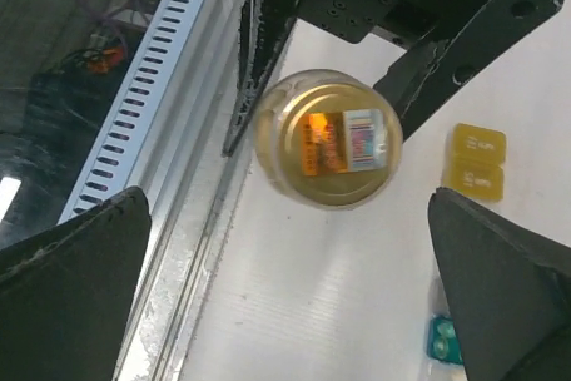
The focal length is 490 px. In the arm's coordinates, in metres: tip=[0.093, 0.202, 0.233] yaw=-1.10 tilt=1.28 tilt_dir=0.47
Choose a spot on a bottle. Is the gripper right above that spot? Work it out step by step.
Bottle: at (327, 133)
Going straight down, the gripper lands at: (290, 200)
Error right in the picture ≈ 0.011 m
Error up in the picture ≈ 0.017 m
Picture right, in the arm's axes = (cos(yaw), sin(yaw)) = (cos(-1.10), sin(-1.10)) = (0.454, -0.891)
Picture up, in the arm's axes = (-sin(yaw), cos(yaw)) = (0.891, 0.454)
Move = error right × picture right + error up × picture up = 0.011 × (0.454, -0.891) + 0.017 × (0.891, 0.454) = (0.020, -0.002) m
New position = tip + move = (0.093, 0.202) + (0.020, -0.002) = (0.113, 0.200) m
Distance to move = √(0.020² + (-0.002)²) = 0.02010 m
Lined up (within 0.02 m)? 0.02010 ≥ 0.02, so no
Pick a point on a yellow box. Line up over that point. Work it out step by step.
Yellow box: at (477, 144)
Going straight down, the gripper lands at: (290, 200)
Error right in the picture ≈ 0.144 m
Error up in the picture ≈ 0.102 m
Picture right, in the arm's axes = (cos(yaw), sin(yaw)) = (cos(-1.10), sin(-1.10)) = (0.454, -0.891)
Picture up, in the arm's axes = (-sin(yaw), cos(yaw)) = (0.891, 0.454)
Move = error right × picture right + error up × picture up = 0.144 × (0.454, -0.891) + 0.102 × (0.891, 0.454) = (0.156, -0.082) m
New position = tip + move = (0.093, 0.202) + (0.156, -0.082) = (0.249, 0.120) m
Distance to move = √(0.156² + (-0.082)²) = 0.176 m
Lined up before moving (within 0.02 m)? 0.176 ≥ 0.02, so no
